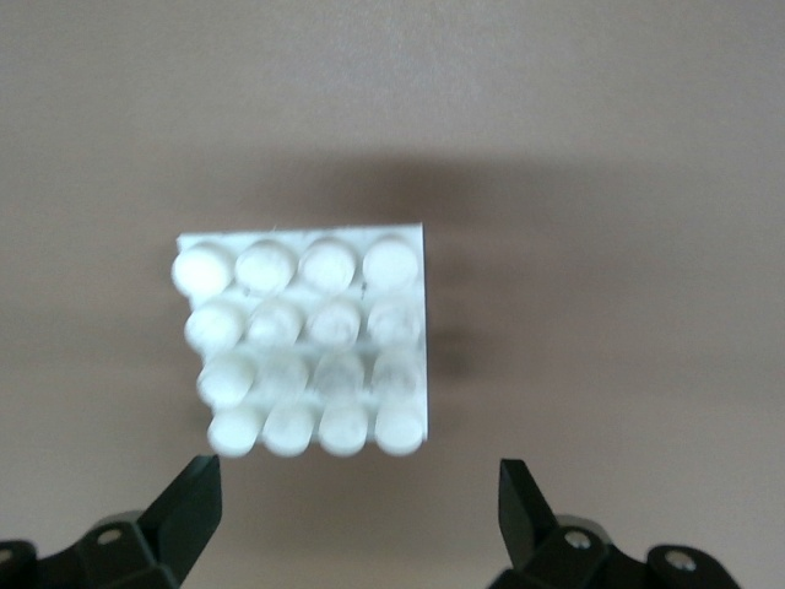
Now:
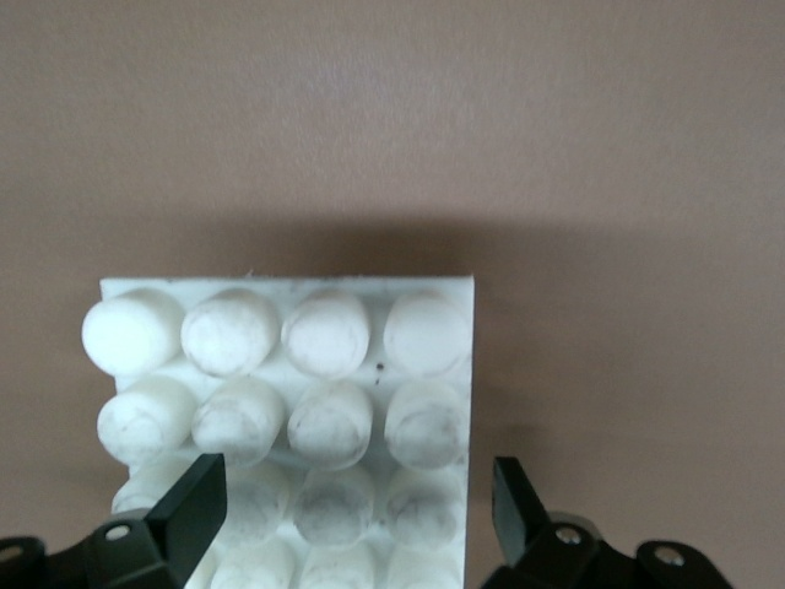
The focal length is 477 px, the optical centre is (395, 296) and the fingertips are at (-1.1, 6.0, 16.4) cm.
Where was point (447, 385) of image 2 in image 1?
[404, 296]
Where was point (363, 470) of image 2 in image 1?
[356, 355]
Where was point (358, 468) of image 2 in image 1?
[352, 352]
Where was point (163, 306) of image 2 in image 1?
[222, 252]
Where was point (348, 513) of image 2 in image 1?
[347, 382]
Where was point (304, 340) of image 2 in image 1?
[313, 271]
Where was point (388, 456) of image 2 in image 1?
[372, 345]
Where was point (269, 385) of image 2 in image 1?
[292, 301]
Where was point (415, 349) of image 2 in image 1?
[383, 273]
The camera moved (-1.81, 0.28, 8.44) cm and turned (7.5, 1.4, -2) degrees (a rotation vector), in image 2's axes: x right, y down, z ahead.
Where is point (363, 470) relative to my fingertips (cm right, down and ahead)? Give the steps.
In image 1: (356, 355)
Lens distortion: small
With the camera's turn undone = (356, 355) rotated by (-7.5, -1.4, 2) degrees = (340, 418)
Disparity in y = 418 - 470 = -52 px
Pixels from centre = 418 - 296 = 122 px
Depth = (focal length * move down - pixels from centre * move ahead) / disparity = (477 * 0.28 - 122 * 8.44) / (-52) = (133.56 - 1029.68) / (-52) = -896.12 / (-52) = 17.2 cm
Right of the camera = (x - centre x) * depth / focal length = (363 - 395) * 17.2 / 477 = -1.2 cm
Down from the camera = (y - centre y) * depth / focal length = (470 - 296) * 17.2 / 477 = 6.3 cm
From the fingertips = (right, down, depth) - fingertips = (-1.2, 6.3, 17.2) - (-1.1, 6.0, 16.4) = (-0.1, 0.3, 0.8) cm
Would the fingertips close on that exact spot? maybe
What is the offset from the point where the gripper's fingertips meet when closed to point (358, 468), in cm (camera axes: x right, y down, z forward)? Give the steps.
In image 1: (352, 352)
Lens distortion: small
With the camera's turn undone = (352, 352) rotated by (-7.5, -1.4, 2) degrees = (336, 415)
Disparity in y = 415 - 468 = -53 px
Pixels from centre = 415 - 296 = 119 px
Depth = (focal length * move down - pixels from centre * move ahead) / disparity = (477 * 0.28 - 119 * 8.44) / (-53) = (133.56 - 1004.36) / (-53) = -870.8 / (-53) = 16.4 cm
Right of the camera = (x - centre x) * depth / focal length = (358 - 395) * 16.4 / 477 = -1.3 cm
Down from the camera = (y - centre y) * depth / focal length = (468 - 296) * 16.4 / 477 = 5.9 cm
From the fingertips = (right, down, depth) - fingertips = (-1.3, 5.9, 16.4) - (-1.1, 6.0, 16.4) = (-0.2, -0.1, 0.0) cm
Would the fingertips close on that exact spot? yes
